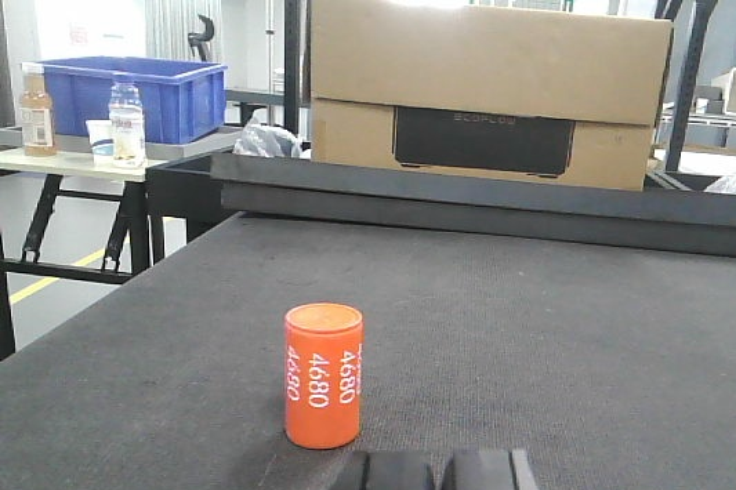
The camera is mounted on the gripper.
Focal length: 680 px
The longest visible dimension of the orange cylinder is 3.4 inches.
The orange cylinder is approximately 1.7 inches in width.
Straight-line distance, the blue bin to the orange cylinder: 50.5 inches.
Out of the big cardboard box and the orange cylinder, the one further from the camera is the big cardboard box.
